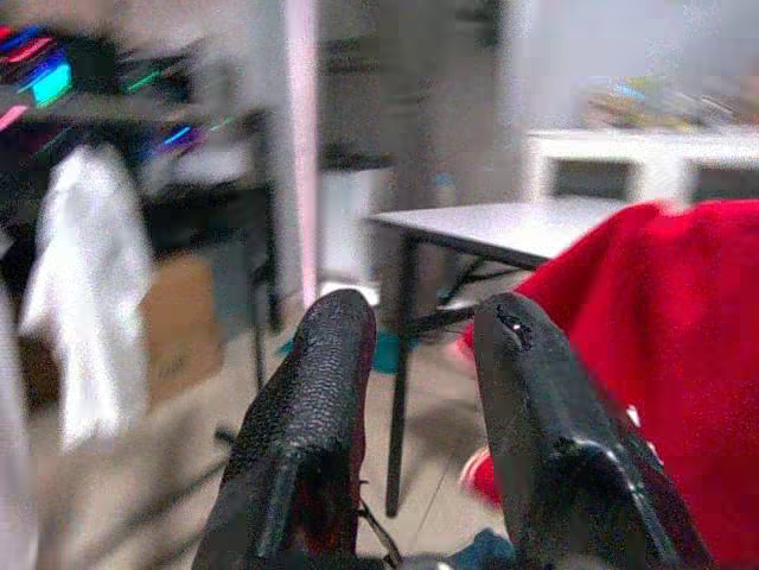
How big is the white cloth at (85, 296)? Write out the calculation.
Physical size ≈ 48.6 cm
Edges: (81, 442), (91, 148)
Apparent size = √((91 − 81)² + (442 − 148)²) = 294 px
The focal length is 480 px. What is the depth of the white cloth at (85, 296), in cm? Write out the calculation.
Distance from the camera = focal length × physical size ÷ apparent size = 480 × 48.6 ÷ 294 = 79.3 cm
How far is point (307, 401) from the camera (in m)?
0.062
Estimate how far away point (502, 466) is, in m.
0.072
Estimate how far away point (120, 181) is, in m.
0.881
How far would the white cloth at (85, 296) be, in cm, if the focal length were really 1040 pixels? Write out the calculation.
Distance from the camera = focal length × physical size ÷ apparent size = 1040 × 48.6 ÷ 294 = 171.9 cm
